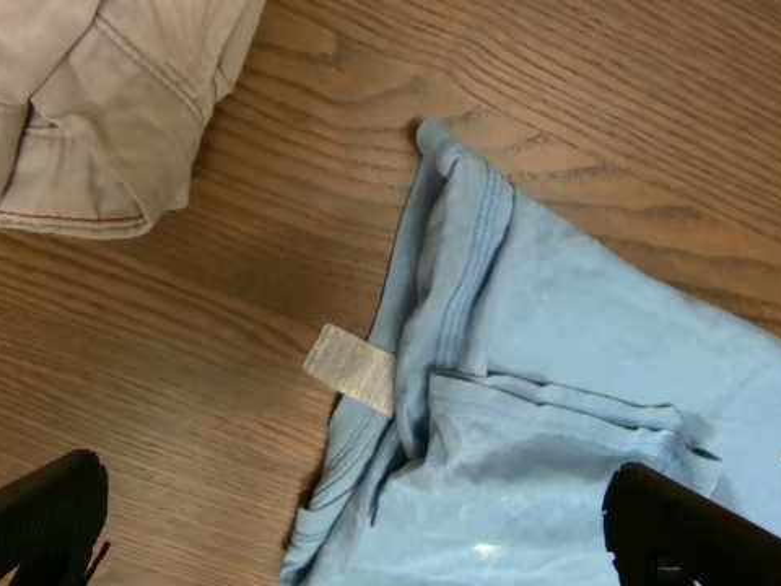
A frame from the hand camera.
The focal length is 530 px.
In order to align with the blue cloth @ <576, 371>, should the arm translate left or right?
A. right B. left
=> A
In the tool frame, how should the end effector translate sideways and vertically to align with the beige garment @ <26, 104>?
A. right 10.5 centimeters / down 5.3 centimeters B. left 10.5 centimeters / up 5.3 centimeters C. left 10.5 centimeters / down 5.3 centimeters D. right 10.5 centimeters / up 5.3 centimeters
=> B
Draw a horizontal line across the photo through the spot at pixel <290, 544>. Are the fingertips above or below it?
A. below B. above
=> B
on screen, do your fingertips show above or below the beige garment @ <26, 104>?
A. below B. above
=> A
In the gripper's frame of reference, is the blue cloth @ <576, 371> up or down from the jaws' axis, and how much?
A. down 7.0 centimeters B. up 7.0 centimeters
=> A
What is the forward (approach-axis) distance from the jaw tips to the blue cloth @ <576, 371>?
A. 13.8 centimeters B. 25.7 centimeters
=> A
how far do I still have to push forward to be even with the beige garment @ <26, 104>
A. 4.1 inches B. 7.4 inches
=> A
